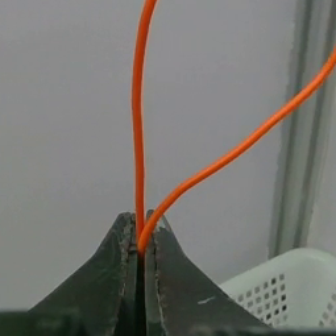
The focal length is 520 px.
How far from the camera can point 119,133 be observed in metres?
0.416

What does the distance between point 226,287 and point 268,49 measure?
23.1cm

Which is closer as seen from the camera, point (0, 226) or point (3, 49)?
point (3, 49)

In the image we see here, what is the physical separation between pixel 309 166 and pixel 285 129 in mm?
48

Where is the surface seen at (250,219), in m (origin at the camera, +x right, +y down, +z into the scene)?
(0.089, 0.056, 0.566)

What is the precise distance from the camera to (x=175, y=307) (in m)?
0.080

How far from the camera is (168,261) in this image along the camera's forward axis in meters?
0.103

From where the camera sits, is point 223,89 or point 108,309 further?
point 223,89

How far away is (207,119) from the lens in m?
0.454

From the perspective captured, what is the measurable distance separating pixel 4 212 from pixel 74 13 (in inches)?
6.54

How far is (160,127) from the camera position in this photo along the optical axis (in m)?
0.433

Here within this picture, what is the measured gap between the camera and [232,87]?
1.469 ft

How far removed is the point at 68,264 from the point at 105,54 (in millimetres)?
202

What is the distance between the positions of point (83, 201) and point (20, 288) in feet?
0.338

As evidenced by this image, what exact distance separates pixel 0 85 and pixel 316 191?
344 mm

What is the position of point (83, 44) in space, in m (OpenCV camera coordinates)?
(-0.059, -0.087, 0.357)

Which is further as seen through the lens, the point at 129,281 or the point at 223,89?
the point at 223,89

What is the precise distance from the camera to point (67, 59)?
35.8 cm

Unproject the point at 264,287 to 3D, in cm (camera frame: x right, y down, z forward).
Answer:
(9.8, 12.2, 53.4)

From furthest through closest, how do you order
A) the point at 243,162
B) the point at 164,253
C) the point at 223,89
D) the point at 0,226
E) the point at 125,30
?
the point at 243,162 → the point at 223,89 → the point at 0,226 → the point at 125,30 → the point at 164,253

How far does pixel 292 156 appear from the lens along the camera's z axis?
0.516 metres

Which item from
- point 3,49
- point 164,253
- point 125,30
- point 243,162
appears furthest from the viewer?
point 243,162

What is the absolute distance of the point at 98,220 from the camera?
18.00 inches
